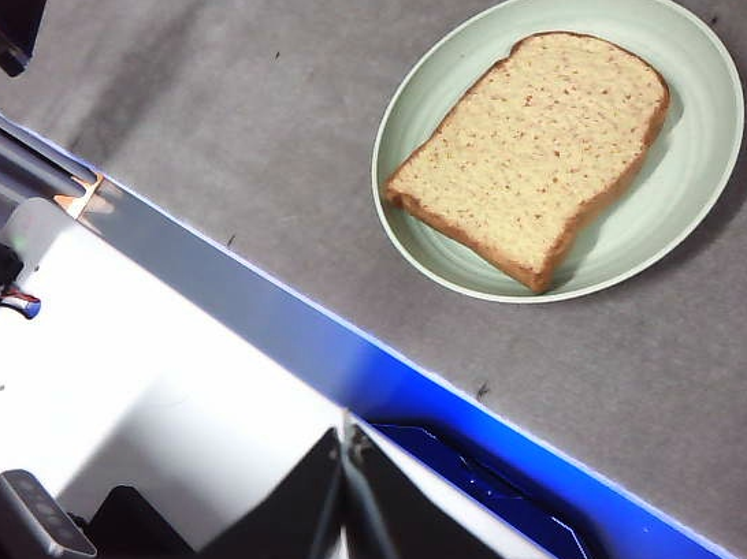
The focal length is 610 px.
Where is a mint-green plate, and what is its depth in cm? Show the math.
Location: (680, 182)
Endpoints: (374, 149), (738, 149)
Apparent size = 738 - 374 = 364 px
Physical size ≈ 19.5 cm
Depth = focal length * physical size / apparent size = 610 * 19.5 / 364 = 32.7 cm
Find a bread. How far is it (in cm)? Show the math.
Location: (541, 146)
Endpoints: (461, 242), (616, 45)
Apparent size = sqrt((616 - 461)^2 + (242 - 45)^2) = 251 px
Physical size ≈ 13.9 cm
Depth = focal length * physical size / apparent size = 610 * 13.9 / 251 = 33.8 cm
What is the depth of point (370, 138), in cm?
42.4
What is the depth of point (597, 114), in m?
0.34
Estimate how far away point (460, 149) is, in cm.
35.9
